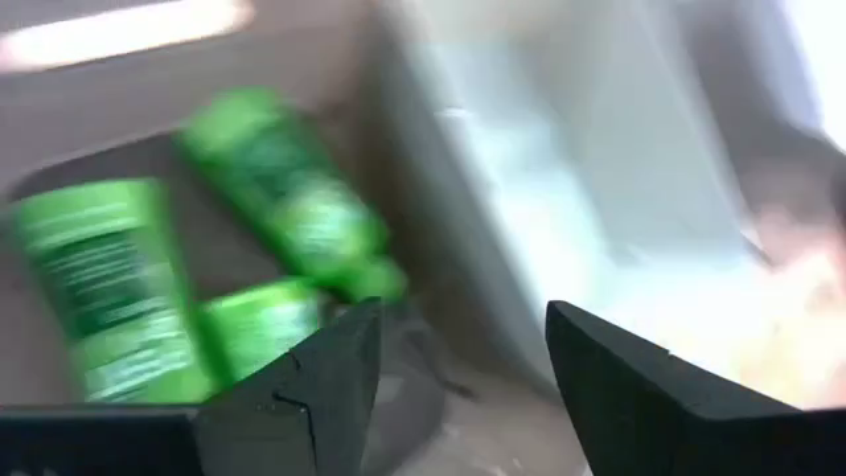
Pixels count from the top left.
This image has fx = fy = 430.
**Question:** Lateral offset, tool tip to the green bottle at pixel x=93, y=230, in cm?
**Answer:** Left by 11.1 centimetres.

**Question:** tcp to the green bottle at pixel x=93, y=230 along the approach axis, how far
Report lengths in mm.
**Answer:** Approximately 25 millimetres.

